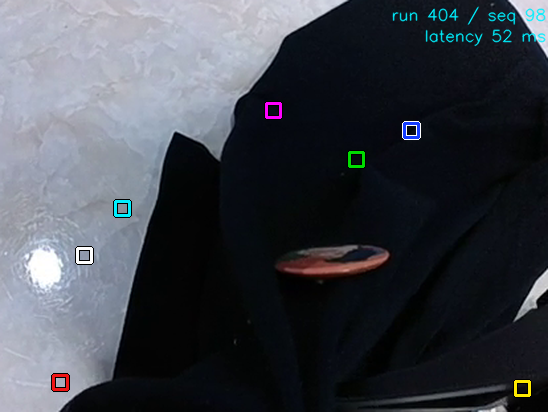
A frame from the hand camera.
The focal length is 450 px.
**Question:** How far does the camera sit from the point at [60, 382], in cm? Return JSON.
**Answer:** {"answer_cm": 22.5}

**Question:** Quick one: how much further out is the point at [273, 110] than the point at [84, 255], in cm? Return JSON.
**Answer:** {"answer_cm": 6.3}

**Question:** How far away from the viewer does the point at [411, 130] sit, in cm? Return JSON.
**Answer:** {"answer_cm": 35.5}

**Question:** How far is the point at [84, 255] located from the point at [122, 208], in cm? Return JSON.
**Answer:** {"answer_cm": 3.5}

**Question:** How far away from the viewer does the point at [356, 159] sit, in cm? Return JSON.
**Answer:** {"answer_cm": 32.9}

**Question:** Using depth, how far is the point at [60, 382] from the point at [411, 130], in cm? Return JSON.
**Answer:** {"answer_cm": 30.4}

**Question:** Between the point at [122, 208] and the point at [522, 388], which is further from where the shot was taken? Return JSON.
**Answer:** {"answer": "point at [122, 208]"}

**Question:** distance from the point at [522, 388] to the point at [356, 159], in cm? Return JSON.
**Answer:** {"answer_cm": 24.1}

